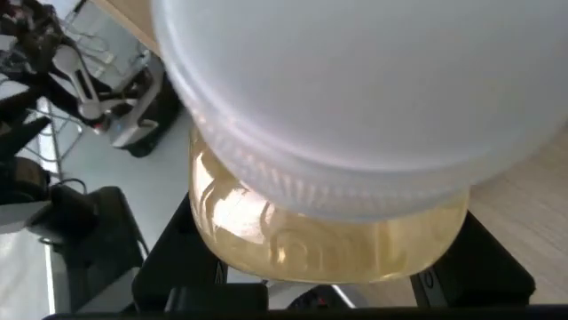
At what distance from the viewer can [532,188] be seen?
0.278m

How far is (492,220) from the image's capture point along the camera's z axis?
0.932ft

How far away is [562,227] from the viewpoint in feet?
0.842

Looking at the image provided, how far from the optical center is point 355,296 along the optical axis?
322 millimetres

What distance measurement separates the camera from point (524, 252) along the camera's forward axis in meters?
0.263

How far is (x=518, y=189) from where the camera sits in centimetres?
28.3

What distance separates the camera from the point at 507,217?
279mm

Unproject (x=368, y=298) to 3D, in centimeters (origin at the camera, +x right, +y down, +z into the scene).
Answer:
(9.4, 15.1, 31.5)

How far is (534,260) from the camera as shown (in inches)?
10.10

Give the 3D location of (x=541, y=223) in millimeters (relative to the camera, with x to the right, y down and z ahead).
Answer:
(238, 59, 264)

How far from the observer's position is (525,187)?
0.281 meters

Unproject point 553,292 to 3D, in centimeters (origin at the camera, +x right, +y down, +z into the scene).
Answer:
(22.8, 11.2, 24.3)
